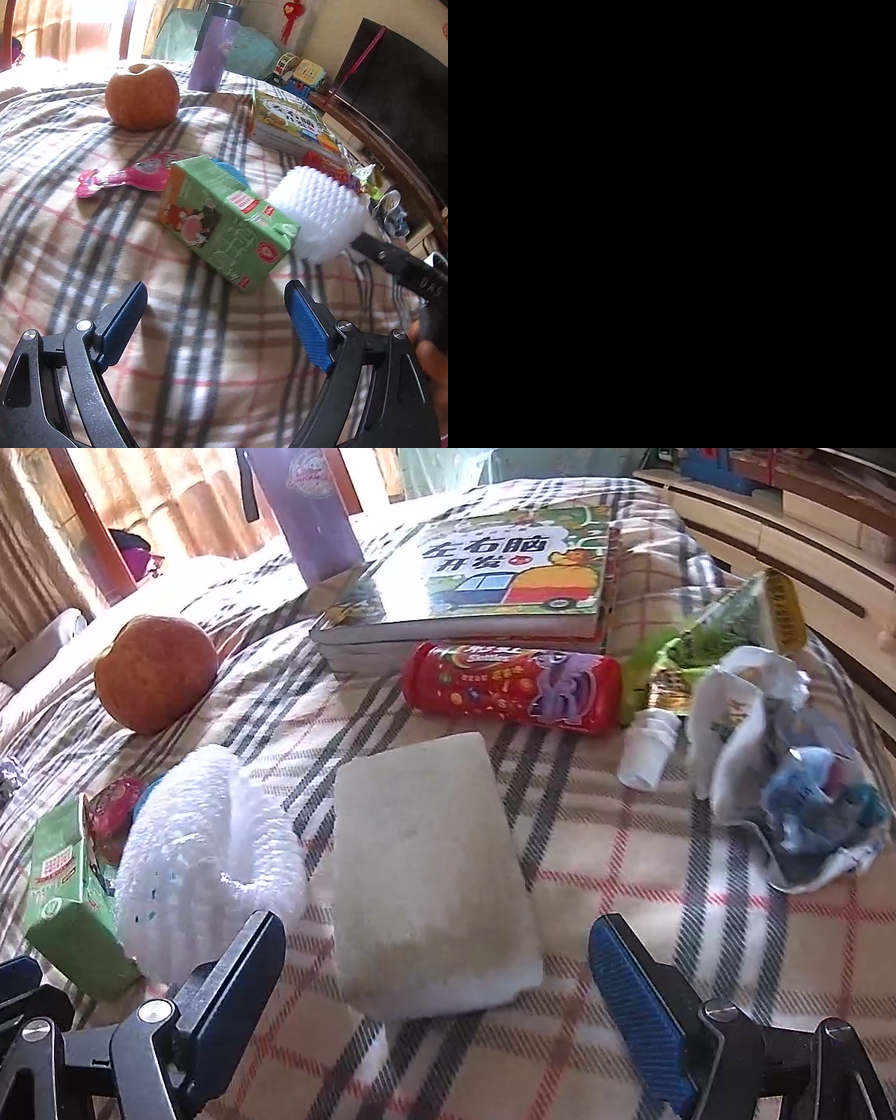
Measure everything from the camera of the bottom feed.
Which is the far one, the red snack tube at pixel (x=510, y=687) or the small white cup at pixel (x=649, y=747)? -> red snack tube
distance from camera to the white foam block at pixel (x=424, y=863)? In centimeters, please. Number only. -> 11.5
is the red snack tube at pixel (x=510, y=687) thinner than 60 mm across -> Yes
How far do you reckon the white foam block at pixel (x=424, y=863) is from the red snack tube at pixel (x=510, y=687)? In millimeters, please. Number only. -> 88
